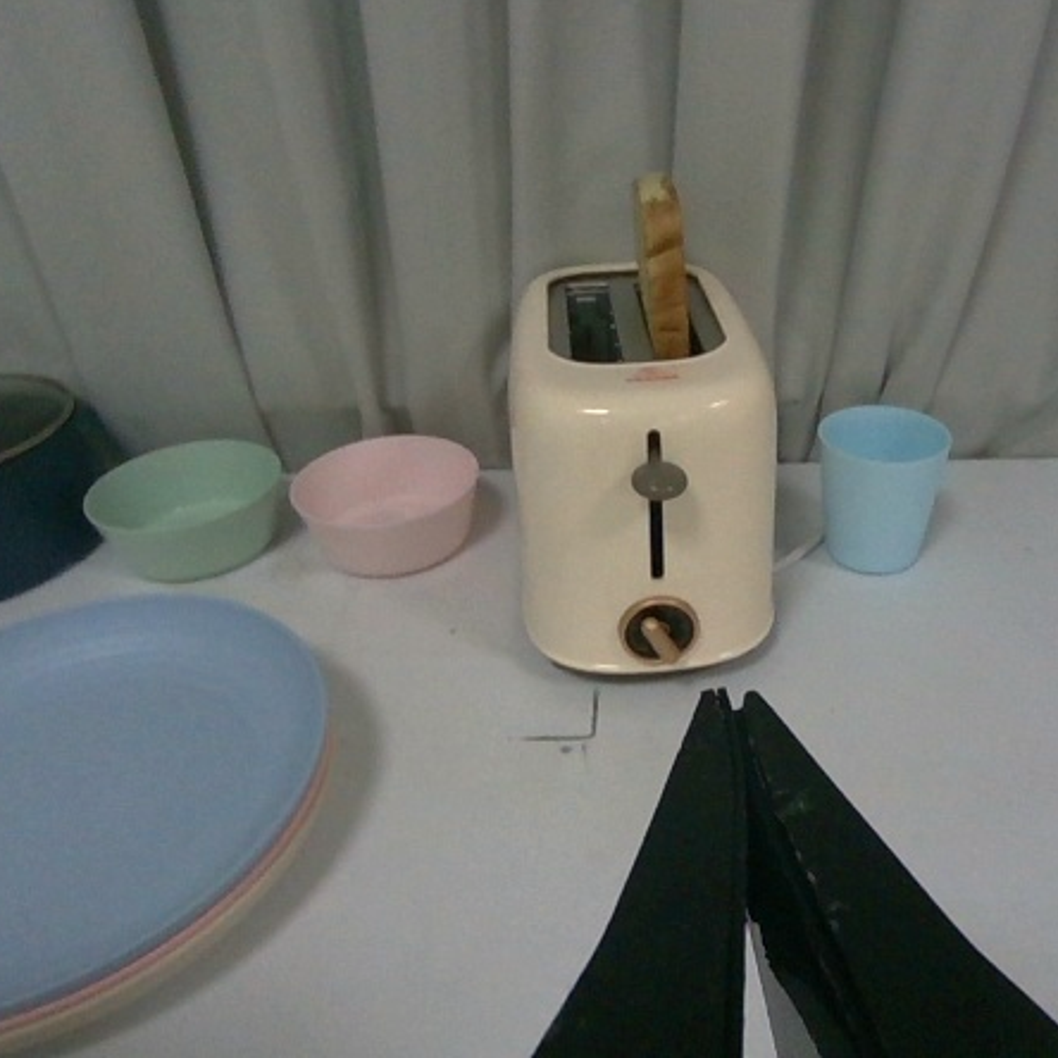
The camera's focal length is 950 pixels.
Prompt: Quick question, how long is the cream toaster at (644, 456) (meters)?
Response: ~0.185 meters

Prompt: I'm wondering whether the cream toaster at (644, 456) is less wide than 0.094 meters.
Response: No

